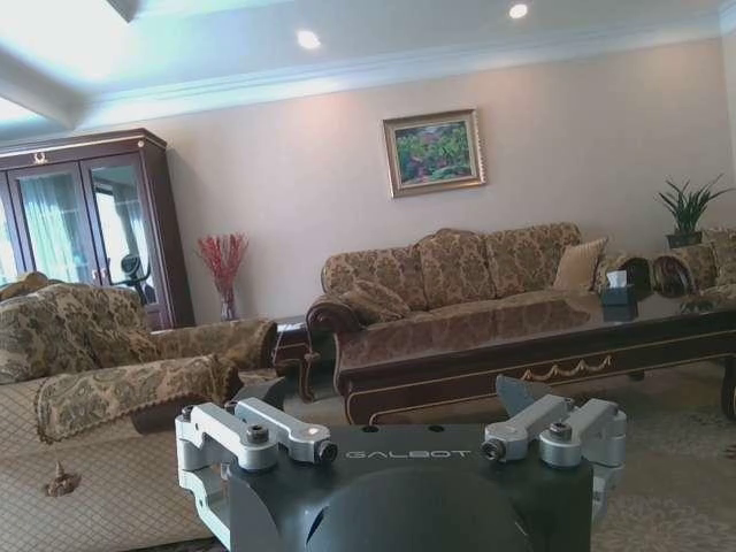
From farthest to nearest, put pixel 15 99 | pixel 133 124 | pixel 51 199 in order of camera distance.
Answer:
pixel 133 124, pixel 51 199, pixel 15 99

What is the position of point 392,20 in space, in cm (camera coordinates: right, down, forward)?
(15.7, -183.2, 312.9)

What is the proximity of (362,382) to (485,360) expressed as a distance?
478 mm

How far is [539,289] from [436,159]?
1330 mm

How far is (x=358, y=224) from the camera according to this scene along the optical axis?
3.736 m

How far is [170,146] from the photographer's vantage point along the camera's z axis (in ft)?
11.906

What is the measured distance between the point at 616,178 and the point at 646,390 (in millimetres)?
2151

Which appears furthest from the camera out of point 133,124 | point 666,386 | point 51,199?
point 133,124

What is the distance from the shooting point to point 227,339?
229.4 cm

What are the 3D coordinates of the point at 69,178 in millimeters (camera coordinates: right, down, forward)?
(-2159, -751, 3224)

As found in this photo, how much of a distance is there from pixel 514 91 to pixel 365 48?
1.277m

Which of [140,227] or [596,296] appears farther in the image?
[140,227]

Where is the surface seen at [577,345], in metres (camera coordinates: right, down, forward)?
(0.803, 0.241, 1.745)

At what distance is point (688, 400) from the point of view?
2.120 meters

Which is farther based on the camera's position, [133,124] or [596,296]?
[133,124]

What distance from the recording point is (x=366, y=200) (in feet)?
12.226

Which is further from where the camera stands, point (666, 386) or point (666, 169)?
point (666, 169)

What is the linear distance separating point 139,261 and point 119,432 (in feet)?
7.402

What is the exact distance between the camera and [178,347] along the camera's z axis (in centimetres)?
228.6

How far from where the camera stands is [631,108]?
3.768 m

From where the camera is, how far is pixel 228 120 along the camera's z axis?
11.931 ft

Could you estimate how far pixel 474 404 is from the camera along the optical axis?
100.48 inches

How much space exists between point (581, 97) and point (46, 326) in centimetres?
399.9
